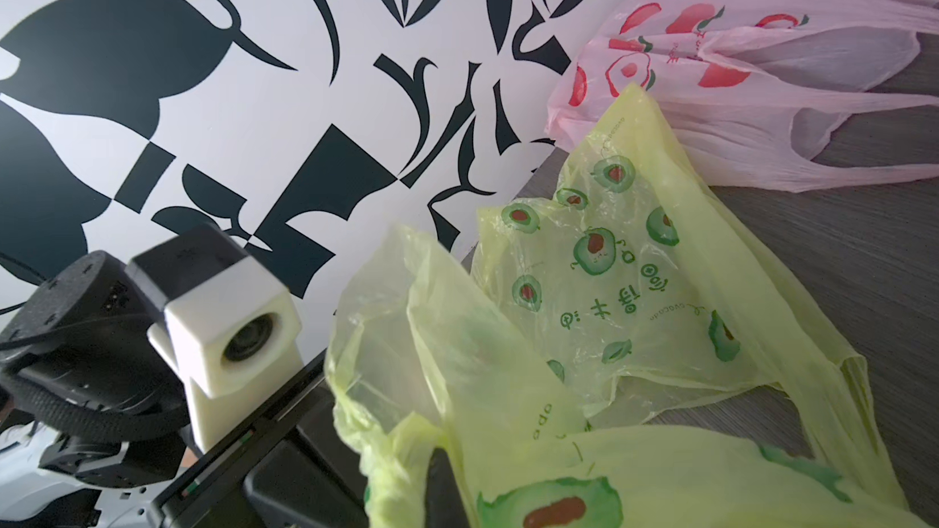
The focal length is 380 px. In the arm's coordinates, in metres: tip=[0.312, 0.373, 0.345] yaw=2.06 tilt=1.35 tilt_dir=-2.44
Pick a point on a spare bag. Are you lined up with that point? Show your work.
Spare bag: pixel (636, 281)
Spot straight below the gripper: (438, 465)
Gap right in the image ≈ 0.010 m
Gap up in the image ≈ 0.245 m
Image right, in the arm's axes = (cos(yaw), sin(yaw)) = (cos(2.06), sin(2.06)) = (-0.470, 0.883)
Image up, in the arm's axes = (-sin(yaw), cos(yaw)) = (-0.883, -0.470)
Move = gap right · image right + gap up · image up = 0.010 · (-0.470, 0.883) + 0.245 · (-0.883, -0.470) = (-0.221, -0.106) m
New position = tip + move = (0.312, 0.373) + (-0.221, -0.106) = (0.091, 0.267) m
Distance to move = √((-0.221)² + (-0.106)²) = 0.245 m
Lined up (within 0.02 m)? 0.245 ≥ 0.02, so no
